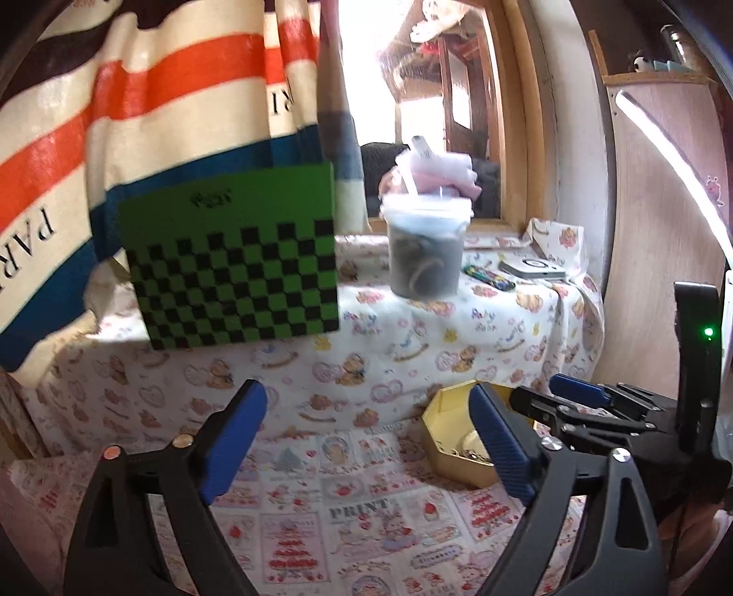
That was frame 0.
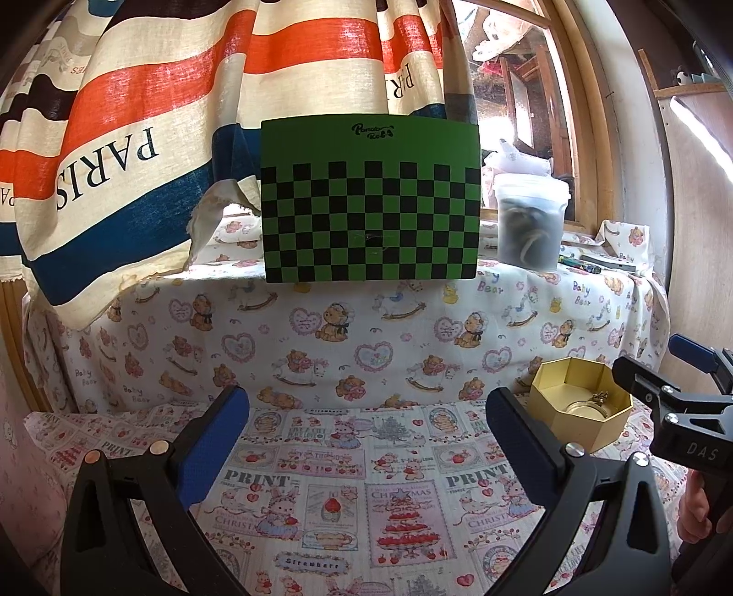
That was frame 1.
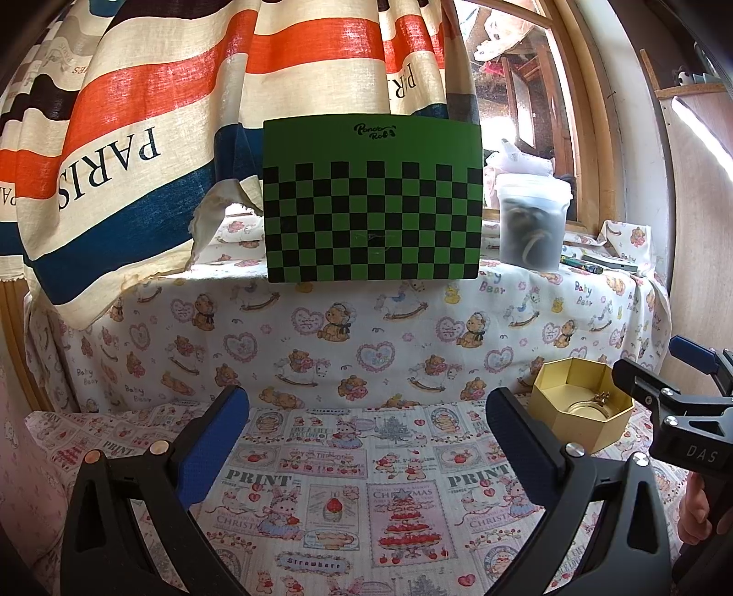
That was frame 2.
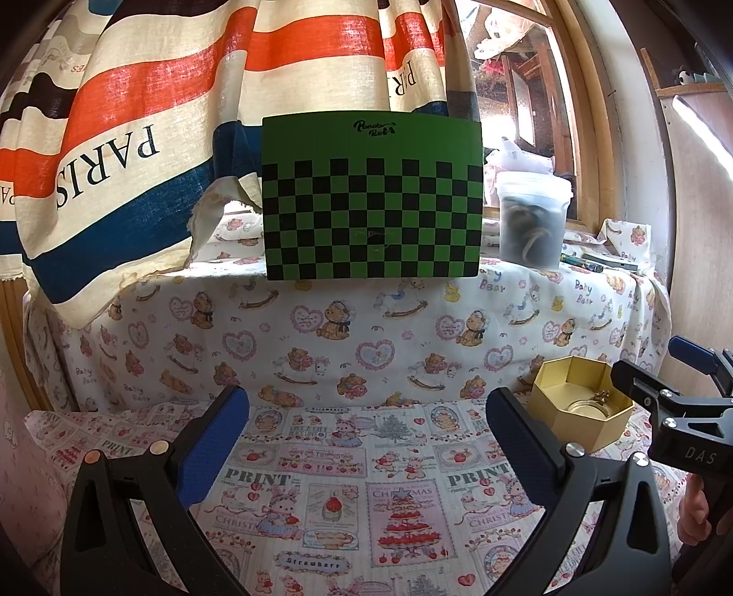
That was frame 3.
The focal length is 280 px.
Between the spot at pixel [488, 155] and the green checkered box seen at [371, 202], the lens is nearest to the green checkered box seen at [371, 202].
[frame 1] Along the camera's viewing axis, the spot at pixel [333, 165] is 187 mm out.
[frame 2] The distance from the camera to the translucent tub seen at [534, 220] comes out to 249 mm.
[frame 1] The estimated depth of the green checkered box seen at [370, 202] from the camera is 199 mm.
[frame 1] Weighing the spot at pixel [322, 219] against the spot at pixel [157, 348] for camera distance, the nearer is the spot at pixel [322, 219].
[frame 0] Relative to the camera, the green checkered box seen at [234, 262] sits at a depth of 187 mm.
